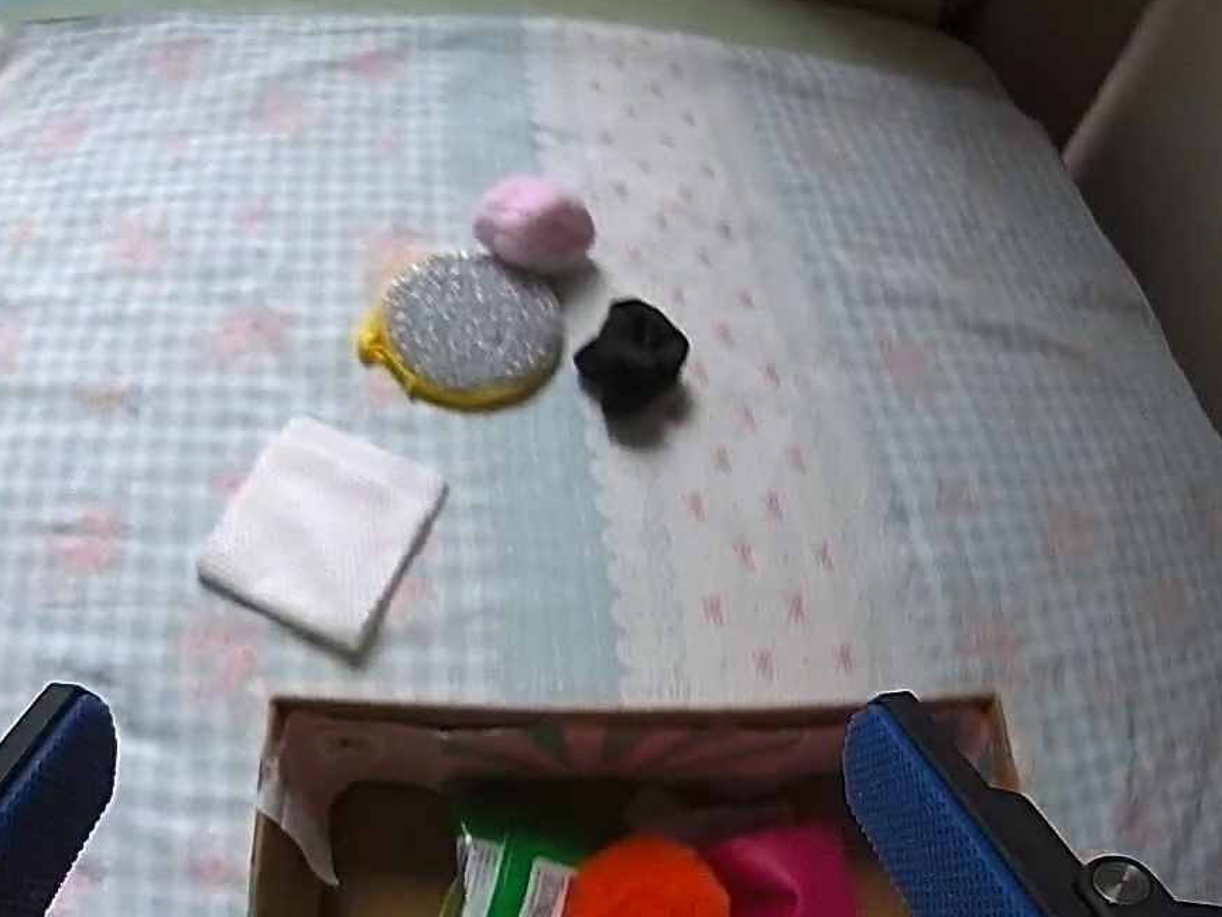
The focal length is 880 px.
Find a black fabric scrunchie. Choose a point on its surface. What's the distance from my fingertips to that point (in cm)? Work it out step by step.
Where the fingertips would meet: pixel (481, 679), depth ≈ 13.1 cm
Black fabric scrunchie: pixel (633, 355), depth ≈ 48.0 cm
Ahead = object depth - fingertip depth = 48.0 - 13.1 = 34.9 cm
Right of the fingertips ≈ 8.4 cm
Down from the fingertips ≈ -8.8 cm
Distance = √(ahead² + right² + down²) = √(34.9² + 8.4² + (-8.8)²) = 37.0 cm
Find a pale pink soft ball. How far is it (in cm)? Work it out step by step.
Pixel: (534, 223)
Edge pixels: (478, 207), (593, 241)
Size in the image = √((593 - 478)² + (241 - 207)²) = 120 px
Actual size ≈ 7.5 cm
Depth = focal length · actual size / size in the image = 880 · 7.5 / 120 = 55.0 cm
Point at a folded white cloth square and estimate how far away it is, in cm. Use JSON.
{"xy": [325, 531], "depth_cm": 45.1}
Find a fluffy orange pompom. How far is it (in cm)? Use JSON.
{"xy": [647, 913], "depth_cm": 31.5}
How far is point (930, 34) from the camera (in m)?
0.786
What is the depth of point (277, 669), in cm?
41.7
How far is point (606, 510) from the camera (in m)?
0.476
